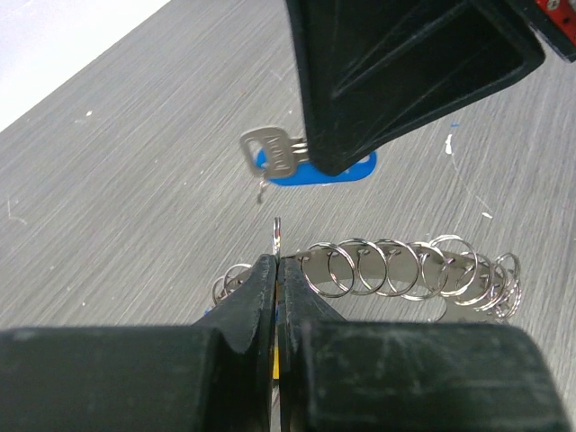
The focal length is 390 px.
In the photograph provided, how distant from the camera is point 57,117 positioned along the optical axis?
0.532m

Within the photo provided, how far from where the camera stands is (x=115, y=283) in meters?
0.352

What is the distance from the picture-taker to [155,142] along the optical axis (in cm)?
46.4

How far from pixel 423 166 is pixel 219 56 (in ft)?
1.129

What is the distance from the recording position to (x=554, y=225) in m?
0.316

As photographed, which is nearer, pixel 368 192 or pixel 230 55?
pixel 368 192

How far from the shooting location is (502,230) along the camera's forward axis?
0.321 metres

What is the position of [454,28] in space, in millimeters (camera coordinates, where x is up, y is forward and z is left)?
(46, 96, -41)

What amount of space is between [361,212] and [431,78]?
25.0 cm

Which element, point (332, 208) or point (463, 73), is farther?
point (332, 208)

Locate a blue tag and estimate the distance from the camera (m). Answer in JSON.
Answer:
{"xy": [351, 171], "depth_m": 0.152}

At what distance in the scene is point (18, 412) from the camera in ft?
0.096

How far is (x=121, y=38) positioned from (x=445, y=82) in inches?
26.63

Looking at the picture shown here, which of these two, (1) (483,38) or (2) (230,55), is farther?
(2) (230,55)

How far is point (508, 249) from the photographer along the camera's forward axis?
0.311 metres

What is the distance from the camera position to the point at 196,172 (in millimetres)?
421

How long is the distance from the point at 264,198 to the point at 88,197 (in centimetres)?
20.2

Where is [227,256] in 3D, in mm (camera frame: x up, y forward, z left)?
(-37, 350, 55)
